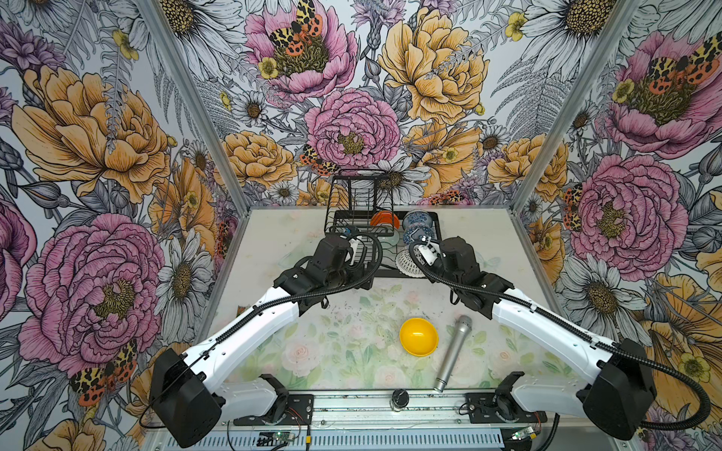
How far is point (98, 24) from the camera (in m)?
0.599
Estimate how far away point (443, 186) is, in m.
1.204
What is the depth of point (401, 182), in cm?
118.0
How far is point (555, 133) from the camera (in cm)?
98.5
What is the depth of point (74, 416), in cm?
55.2
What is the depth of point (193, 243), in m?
0.918
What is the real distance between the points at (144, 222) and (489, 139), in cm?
110.0
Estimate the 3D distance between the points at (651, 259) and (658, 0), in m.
0.599
